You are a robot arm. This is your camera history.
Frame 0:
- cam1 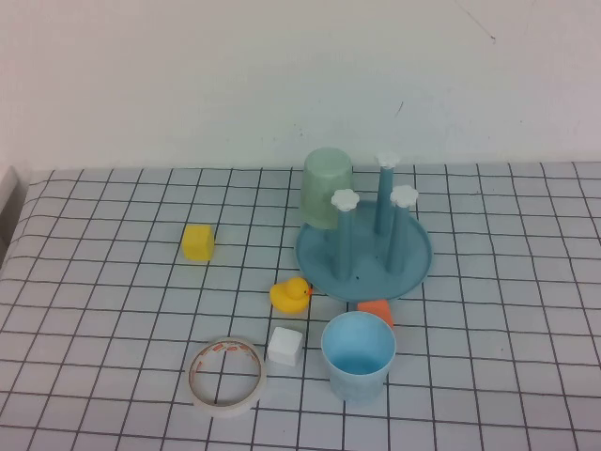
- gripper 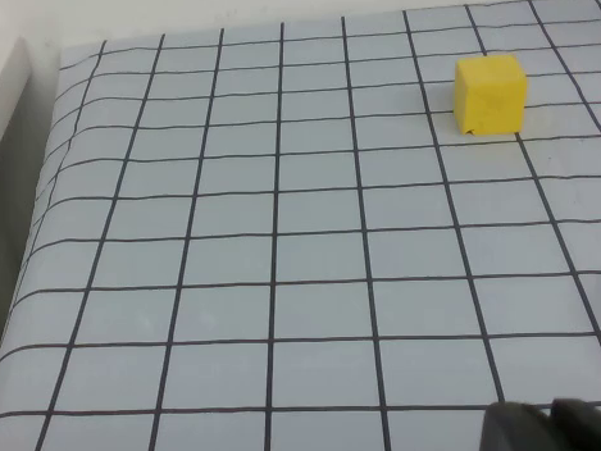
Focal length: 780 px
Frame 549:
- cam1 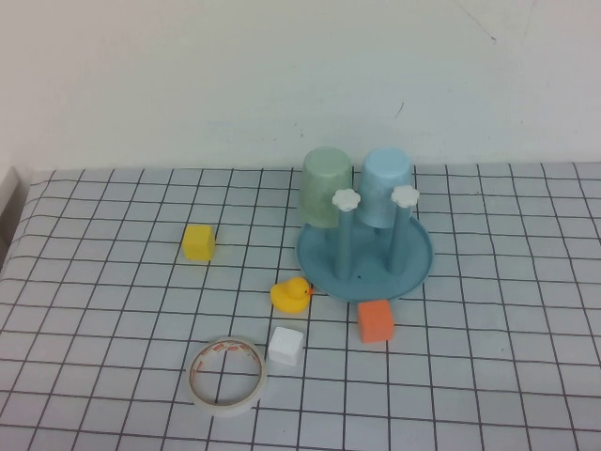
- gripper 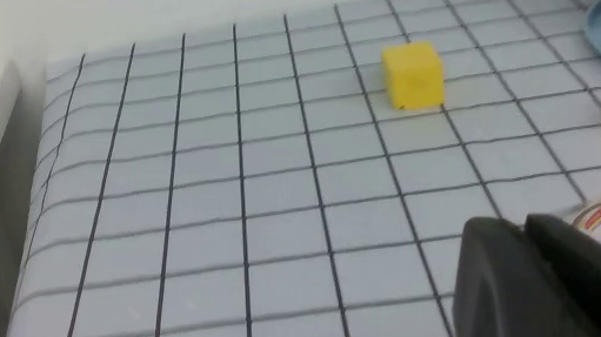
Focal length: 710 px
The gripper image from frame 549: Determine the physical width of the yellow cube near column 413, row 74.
Approximately 40 mm
